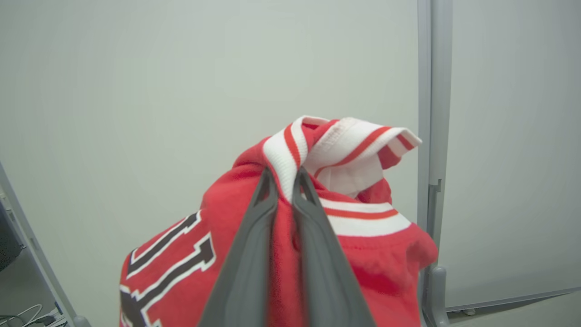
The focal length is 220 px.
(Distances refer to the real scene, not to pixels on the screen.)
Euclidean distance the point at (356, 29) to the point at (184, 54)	35.0 cm
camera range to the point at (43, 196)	50.5 cm
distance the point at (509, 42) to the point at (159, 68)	73.4 cm
